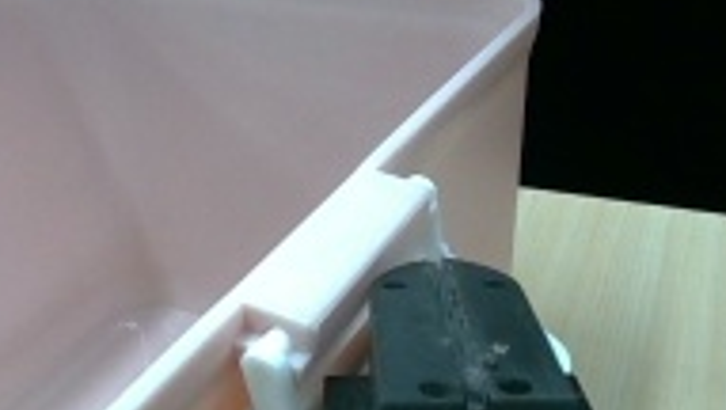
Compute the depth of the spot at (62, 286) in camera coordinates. The z-distance from the camera to the spot at (62, 286) is 270 millimetres.
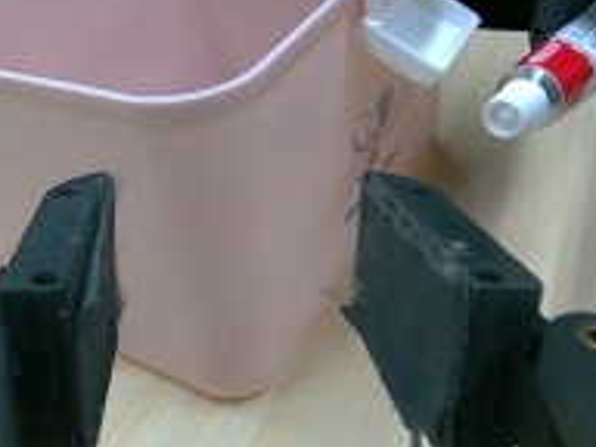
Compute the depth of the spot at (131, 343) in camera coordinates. The z-distance from the camera to the spot at (131, 343) is 246 millimetres.
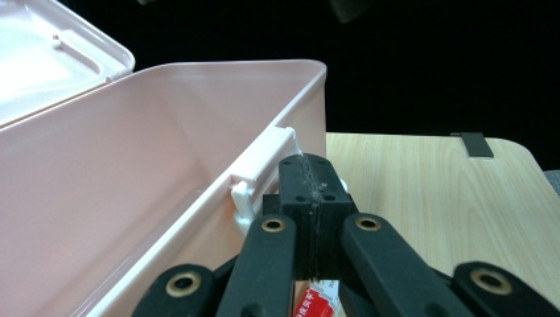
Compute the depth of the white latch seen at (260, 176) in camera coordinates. The z-distance from the camera to the white latch seen at (260, 176) is 82 millimetres.
